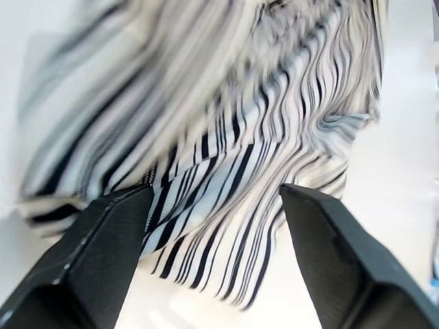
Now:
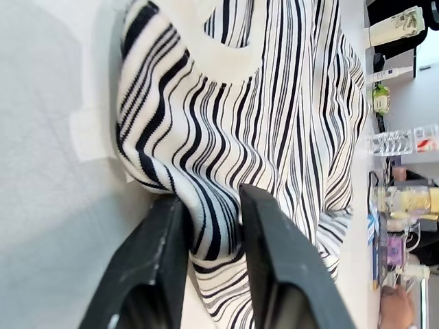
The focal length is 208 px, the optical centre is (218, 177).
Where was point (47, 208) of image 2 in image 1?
out of view
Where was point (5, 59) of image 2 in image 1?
out of view
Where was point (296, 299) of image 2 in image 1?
on the gripper
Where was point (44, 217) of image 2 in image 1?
out of view
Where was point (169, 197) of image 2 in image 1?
on the gripper
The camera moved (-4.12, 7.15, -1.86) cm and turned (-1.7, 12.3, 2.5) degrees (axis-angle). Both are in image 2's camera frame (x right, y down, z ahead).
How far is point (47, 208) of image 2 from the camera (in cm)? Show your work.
Same point in image 1: out of view, so can't triangulate
Estimated depth ≈ 6.8 cm
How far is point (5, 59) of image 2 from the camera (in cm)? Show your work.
Same point in image 1: out of view, so can't triangulate
Estimated depth ≈ 5.9 cm
